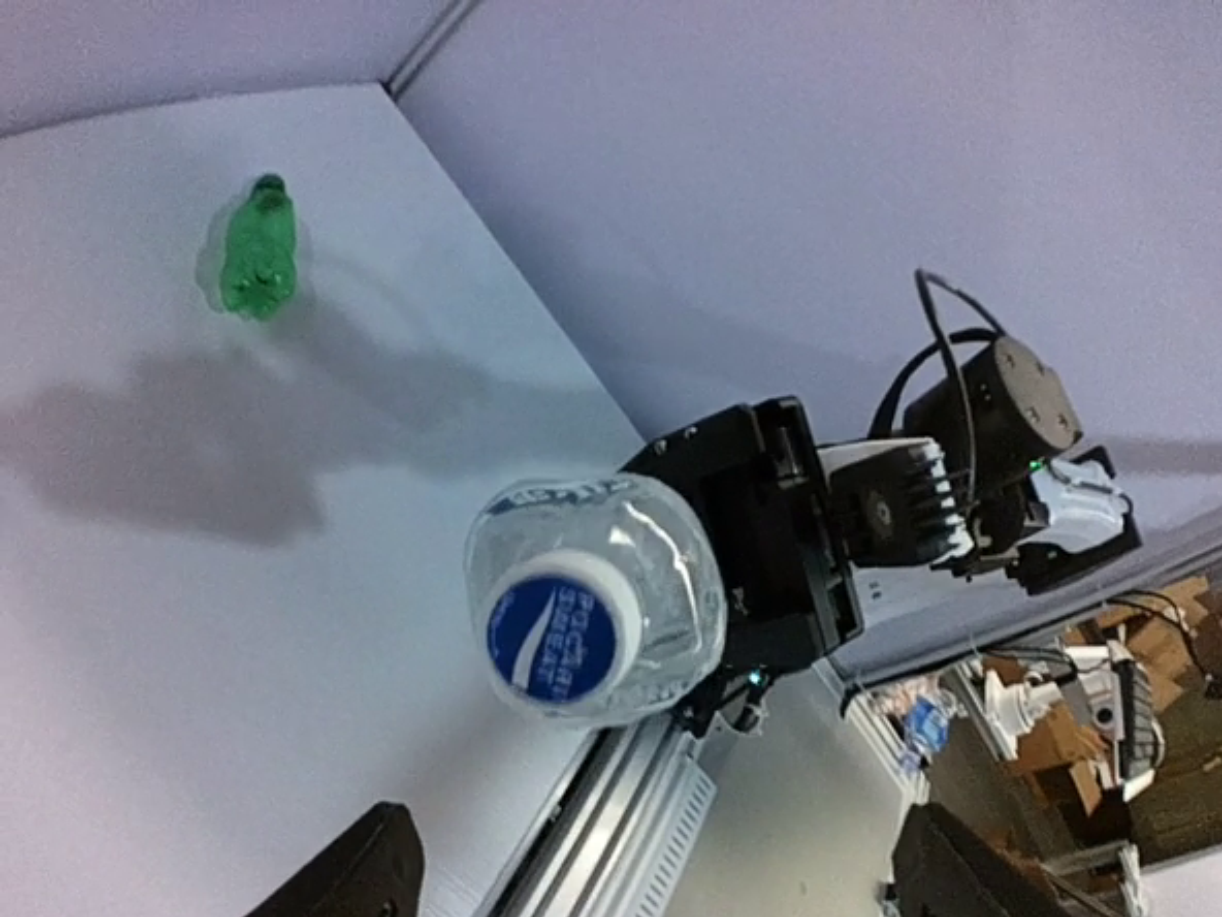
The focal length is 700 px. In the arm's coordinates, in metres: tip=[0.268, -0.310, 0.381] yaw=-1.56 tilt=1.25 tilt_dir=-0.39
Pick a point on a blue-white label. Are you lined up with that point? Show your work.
Blue-white label: at (552, 639)
Going straight down, the gripper lands at: (146, 831)
Error right in the picture ~ -0.003 m
Error up in the picture ~ 0.040 m
Picture right, in the arm's axes = (cos(yaw), sin(yaw)) = (cos(-1.56), sin(-1.56)) = (0.011, -1.000)
Picture up, in the arm's axes = (-sin(yaw), cos(yaw)) = (1.000, 0.011)
Move = error right * picture right + error up * picture up = -0.003 * (0.011, -1.000) + 0.040 * (1.000, 0.011) = (0.040, 0.003) m
Goal = tip + move = (0.268, -0.310) + (0.040, 0.003) = (0.308, -0.307) m
Length of the move = sqrt(0.040**2 + 0.003**2) = 0.040 m
Lined up (within 0.02 m)? 0.040 >= 0.02, so no
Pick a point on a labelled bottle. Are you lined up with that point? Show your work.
Labelled bottle: at (599, 608)
Going straight down, the gripper lands at: (146, 831)
Error right in the picture ~ 0.000 m
Error up in the picture ~ 0.045 m
Picture right, in the arm's axes = (cos(yaw), sin(yaw)) = (cos(-1.56), sin(-1.56)) = (0.011, -1.000)
Picture up, in the arm's axes = (-sin(yaw), cos(yaw)) = (1.000, 0.011)
Move = error right * picture right + error up * picture up = 0.000 * (0.011, -1.000) + 0.045 * (1.000, 0.011) = (0.045, 0.000) m
Goal = tip + move = (0.268, -0.310) + (0.045, 0.000) = (0.313, -0.310) m
Length of the move = sqrt(0.045**2 + 0.000**2) = 0.045 m
Lined up (within 0.02 m)? 0.045 >= 0.02, so no
